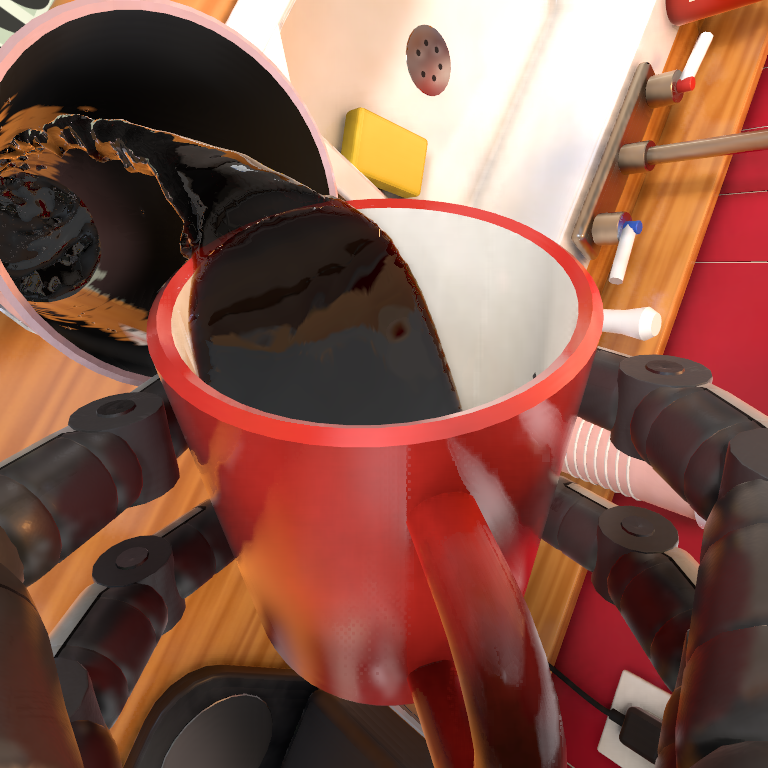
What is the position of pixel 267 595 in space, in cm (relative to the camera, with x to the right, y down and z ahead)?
(-2.4, 4.3, 11.2)

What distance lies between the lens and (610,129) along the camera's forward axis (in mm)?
690

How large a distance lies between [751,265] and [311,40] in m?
0.56

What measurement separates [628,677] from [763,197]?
0.58 m

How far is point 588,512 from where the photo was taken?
127mm

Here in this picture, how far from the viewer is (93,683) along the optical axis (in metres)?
0.09

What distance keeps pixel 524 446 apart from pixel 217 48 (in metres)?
0.13

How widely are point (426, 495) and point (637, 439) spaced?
45 millimetres

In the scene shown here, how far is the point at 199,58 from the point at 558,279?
0.12m

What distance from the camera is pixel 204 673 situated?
0.43 meters

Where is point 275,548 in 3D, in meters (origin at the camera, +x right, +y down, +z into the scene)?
(-0.018, 0.028, 0.094)

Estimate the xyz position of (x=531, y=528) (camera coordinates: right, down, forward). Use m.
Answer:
(0.028, 0.027, 0.104)

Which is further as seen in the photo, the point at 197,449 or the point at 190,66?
the point at 190,66

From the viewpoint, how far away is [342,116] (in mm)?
626

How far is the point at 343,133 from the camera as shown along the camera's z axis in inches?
24.81

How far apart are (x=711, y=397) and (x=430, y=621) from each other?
0.06 m

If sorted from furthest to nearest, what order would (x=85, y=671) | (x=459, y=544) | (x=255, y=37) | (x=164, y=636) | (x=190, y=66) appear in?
(x=164, y=636)
(x=255, y=37)
(x=190, y=66)
(x=85, y=671)
(x=459, y=544)

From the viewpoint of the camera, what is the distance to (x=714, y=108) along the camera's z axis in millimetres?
749

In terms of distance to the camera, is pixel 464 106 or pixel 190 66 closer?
pixel 190 66

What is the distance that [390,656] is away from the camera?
11.3cm

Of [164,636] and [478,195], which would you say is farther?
[478,195]

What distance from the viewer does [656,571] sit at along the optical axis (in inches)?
4.22

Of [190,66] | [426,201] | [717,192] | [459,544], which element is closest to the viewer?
[459,544]
